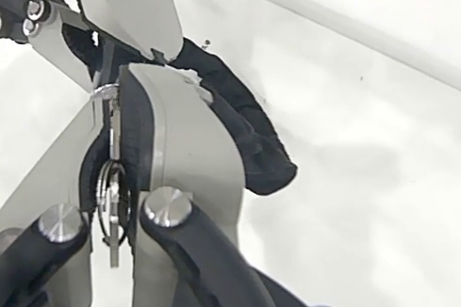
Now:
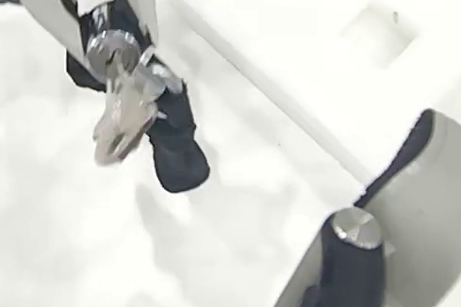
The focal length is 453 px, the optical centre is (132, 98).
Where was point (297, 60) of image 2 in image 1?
out of view
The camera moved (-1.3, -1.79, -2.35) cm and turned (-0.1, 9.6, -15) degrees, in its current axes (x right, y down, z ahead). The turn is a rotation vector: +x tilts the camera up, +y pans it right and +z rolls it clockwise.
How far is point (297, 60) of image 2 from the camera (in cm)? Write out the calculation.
Match in image 1: out of view, so can't triangulate
Estimated depth: about 39.6 cm
